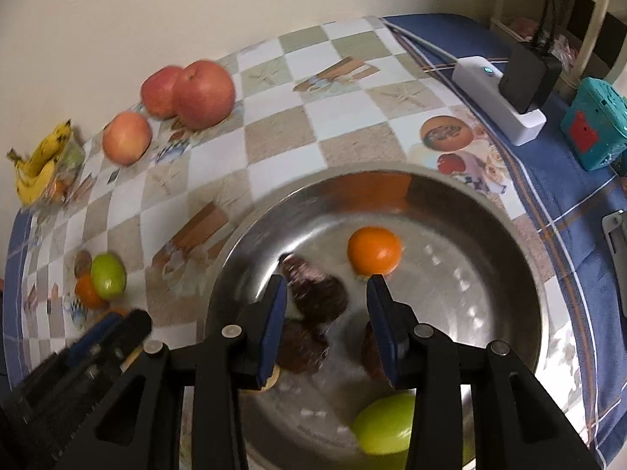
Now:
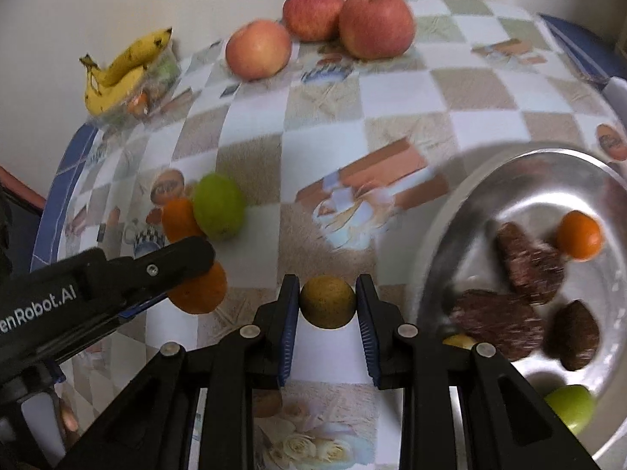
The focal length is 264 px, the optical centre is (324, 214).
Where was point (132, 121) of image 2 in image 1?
[55, 208]
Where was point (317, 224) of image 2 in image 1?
[165, 280]
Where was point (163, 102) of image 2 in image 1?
[74, 188]
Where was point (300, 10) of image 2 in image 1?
[149, 96]
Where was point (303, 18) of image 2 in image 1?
[153, 102]
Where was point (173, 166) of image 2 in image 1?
[84, 246]
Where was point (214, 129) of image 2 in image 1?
[103, 213]
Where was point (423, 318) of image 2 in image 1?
hidden
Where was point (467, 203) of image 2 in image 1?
[237, 255]
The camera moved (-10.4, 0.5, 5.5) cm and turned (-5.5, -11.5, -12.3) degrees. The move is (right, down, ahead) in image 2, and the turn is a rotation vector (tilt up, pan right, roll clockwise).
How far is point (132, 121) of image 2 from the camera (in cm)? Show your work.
Same point in image 1: (55, 208)
Lens distortion: too large to triangulate
Depth ≈ 32.2 cm
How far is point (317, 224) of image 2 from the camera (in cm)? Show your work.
Same point in image 1: (165, 280)
Lens distortion: too large to triangulate
Depth ≈ 17.8 cm
